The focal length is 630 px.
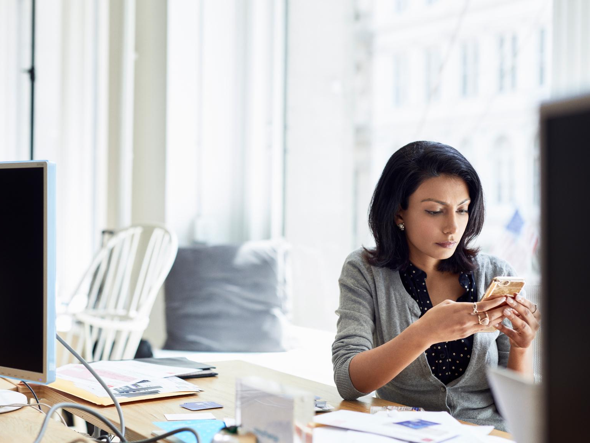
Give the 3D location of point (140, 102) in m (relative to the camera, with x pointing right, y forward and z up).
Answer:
(-0.83, 3.37, 0.64)

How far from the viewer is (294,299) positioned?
292cm

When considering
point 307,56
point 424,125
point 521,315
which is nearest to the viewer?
point 521,315

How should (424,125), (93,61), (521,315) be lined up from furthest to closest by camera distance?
(93,61)
(424,125)
(521,315)

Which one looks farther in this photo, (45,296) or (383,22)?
(383,22)

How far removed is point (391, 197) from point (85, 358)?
1779 millimetres

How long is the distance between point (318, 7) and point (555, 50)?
4.10ft

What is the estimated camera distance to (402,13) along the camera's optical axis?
2522 mm

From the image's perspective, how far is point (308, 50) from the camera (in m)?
2.87

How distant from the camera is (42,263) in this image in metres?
0.92

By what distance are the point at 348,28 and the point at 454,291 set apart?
61.4 inches

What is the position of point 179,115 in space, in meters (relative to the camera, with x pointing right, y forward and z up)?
(-0.58, 3.18, 0.54)

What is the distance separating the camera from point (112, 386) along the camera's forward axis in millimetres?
1175

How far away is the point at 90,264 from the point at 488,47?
200cm

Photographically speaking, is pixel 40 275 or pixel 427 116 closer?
pixel 40 275

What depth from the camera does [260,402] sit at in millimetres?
770

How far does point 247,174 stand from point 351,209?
0.72 m

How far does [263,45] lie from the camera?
314 cm

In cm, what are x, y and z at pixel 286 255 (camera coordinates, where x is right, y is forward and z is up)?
(-4, 277, -15)

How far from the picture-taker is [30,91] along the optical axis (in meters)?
3.55

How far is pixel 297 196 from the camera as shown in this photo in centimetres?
292

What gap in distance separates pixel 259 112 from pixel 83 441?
2449 millimetres

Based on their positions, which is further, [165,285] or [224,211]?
[224,211]
